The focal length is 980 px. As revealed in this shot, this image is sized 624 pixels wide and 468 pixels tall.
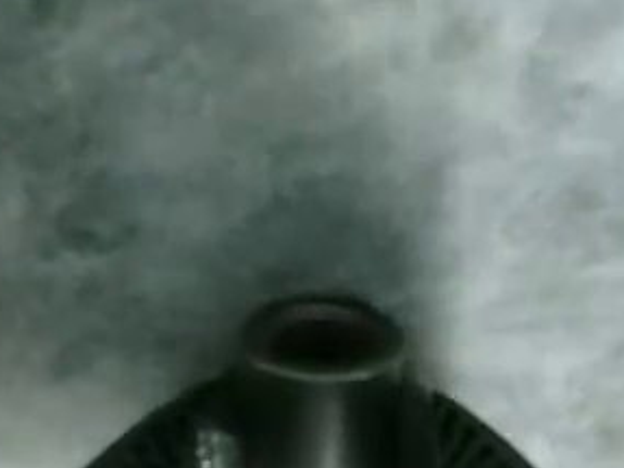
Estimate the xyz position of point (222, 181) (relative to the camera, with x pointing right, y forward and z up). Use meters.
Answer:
(-0.011, 0.124, 0.007)

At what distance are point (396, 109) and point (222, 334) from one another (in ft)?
0.133

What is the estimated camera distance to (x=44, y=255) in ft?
0.429

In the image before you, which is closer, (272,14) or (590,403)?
(272,14)

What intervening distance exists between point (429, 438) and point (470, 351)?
0.024 meters

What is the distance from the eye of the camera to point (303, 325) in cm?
12.6

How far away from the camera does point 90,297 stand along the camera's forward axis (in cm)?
13.3

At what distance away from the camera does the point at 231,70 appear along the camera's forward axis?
0.117m

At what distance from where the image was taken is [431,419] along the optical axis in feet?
0.377

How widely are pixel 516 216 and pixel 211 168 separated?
0.127ft

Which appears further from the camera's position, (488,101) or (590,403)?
(590,403)

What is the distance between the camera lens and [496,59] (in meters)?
0.114

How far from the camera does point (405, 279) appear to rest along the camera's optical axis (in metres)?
0.129

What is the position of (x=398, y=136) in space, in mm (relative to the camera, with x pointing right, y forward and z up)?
(11, 119, 12)

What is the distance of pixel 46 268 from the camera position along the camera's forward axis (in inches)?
5.19

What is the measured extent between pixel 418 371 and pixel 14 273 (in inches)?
2.21

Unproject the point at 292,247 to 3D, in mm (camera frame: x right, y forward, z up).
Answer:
(-3, 128, -2)

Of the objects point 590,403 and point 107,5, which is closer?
point 107,5

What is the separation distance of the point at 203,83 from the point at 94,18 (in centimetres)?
1.4

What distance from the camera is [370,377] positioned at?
11.0 centimetres

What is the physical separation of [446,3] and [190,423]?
5.7 cm
